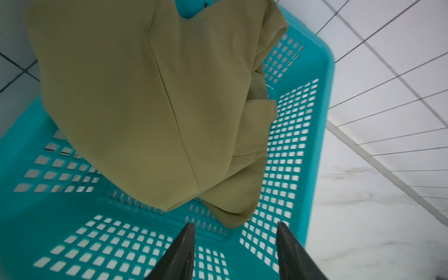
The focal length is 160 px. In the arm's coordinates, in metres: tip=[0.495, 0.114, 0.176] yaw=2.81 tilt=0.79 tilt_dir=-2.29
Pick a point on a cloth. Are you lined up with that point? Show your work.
Cloth: pixel (153, 84)
Spot straight below the gripper: (193, 202)
Error right in the image ≈ -0.059 m
Error up in the image ≈ 0.117 m
Image right, in the arm's axes = (cos(yaw), sin(yaw)) = (cos(2.81), sin(2.81)) = (-0.946, 0.326)
Image up, in the arm's axes = (-sin(yaw), cos(yaw)) = (-0.326, -0.946)
Move = error right × image right + error up × image up = -0.059 × (-0.946, 0.326) + 0.117 × (-0.326, -0.946) = (0.018, -0.130) m
Goal = tip + move = (0.495, 0.114) + (0.018, -0.130) = (0.513, -0.016) m
Length of the move = √(0.018² + (-0.130)²) = 0.131 m
Lined up (within 0.02 m)? 0.131 ≥ 0.02, so no
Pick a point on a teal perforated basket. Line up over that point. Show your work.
Teal perforated basket: pixel (77, 230)
Spot straight below the gripper: (193, 202)
Error right in the image ≈ -0.114 m
Error up in the image ≈ -0.015 m
Image right, in the arm's axes = (cos(yaw), sin(yaw)) = (cos(2.81), sin(2.81)) = (-0.946, 0.326)
Image up, in the arm's axes = (-sin(yaw), cos(yaw)) = (-0.326, -0.946)
Move = error right × image right + error up × image up = -0.114 × (-0.946, 0.326) + (-0.015) × (-0.326, -0.946) = (0.113, -0.023) m
Goal = tip + move = (0.495, 0.114) + (0.113, -0.023) = (0.608, 0.091) m
Length of the move = √(0.113² + (-0.023)²) = 0.115 m
Lined up before moving (within 0.02 m)? 0.115 ≥ 0.02, so no
